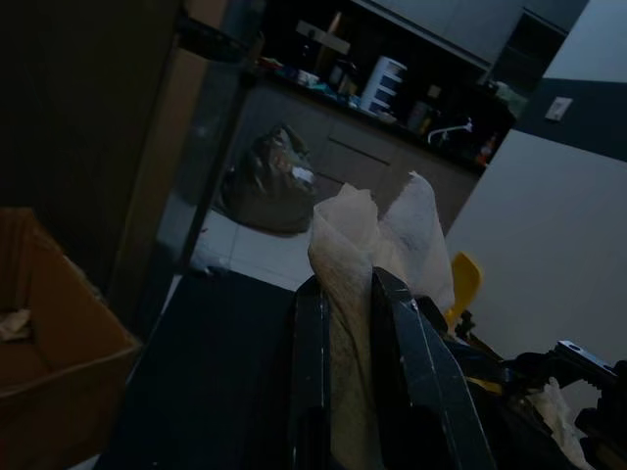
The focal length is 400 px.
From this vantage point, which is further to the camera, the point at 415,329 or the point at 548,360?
the point at 548,360

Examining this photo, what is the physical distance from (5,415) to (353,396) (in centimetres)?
41.0

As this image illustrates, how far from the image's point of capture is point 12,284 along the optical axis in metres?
0.610

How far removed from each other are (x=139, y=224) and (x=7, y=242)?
19.3cm

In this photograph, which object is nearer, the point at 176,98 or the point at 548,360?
the point at 548,360

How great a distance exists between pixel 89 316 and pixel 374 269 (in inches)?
20.90

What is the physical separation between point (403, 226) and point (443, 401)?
0.071m

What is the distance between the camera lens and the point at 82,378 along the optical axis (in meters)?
0.399

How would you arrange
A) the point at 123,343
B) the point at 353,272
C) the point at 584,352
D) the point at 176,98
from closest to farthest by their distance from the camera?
the point at 353,272 < the point at 584,352 < the point at 123,343 < the point at 176,98

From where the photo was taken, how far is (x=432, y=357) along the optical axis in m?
0.072

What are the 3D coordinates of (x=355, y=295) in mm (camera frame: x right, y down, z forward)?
(8, 14, 92)

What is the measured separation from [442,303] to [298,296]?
63mm

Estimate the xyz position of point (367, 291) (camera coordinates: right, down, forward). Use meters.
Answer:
(0.012, 0.013, 0.093)

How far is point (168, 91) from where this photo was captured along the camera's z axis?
2.121 ft

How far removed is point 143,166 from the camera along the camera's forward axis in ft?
2.246

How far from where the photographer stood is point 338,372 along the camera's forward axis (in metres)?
0.087

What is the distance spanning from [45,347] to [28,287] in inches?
3.73

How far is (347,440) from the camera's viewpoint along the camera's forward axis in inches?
3.22

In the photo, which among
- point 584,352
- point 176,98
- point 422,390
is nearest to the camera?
point 422,390

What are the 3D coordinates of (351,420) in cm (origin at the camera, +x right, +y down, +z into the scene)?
(0.7, 3.9, 8.3)

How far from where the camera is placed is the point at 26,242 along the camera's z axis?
58.8 centimetres

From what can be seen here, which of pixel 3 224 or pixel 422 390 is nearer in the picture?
pixel 422 390

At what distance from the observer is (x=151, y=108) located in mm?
657
